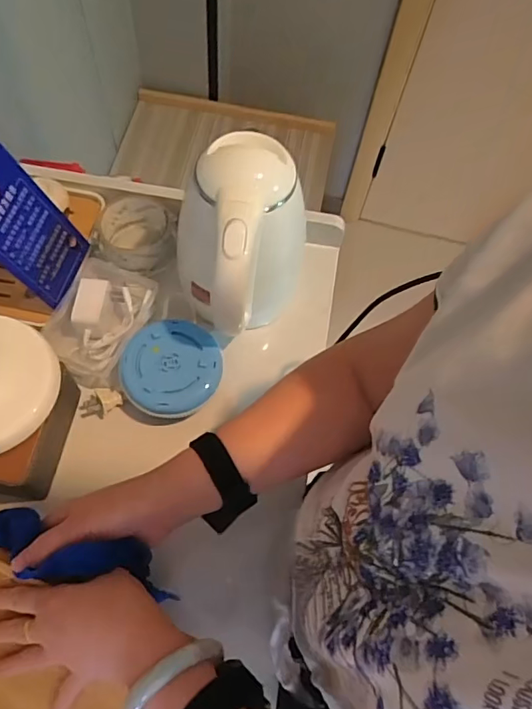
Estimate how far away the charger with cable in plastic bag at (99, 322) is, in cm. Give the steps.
Edge pixels: (143, 276), (79, 384)
Real size ~ 14.3 cm
Size in the image = sqrt((143 - 79)**2 + (384 - 276)**2) = 126 px
Focal length ~ 510 px
Distance from the camera = focal length * real size / size in the image = 510 * 14.3 / 126 = 57.9 cm
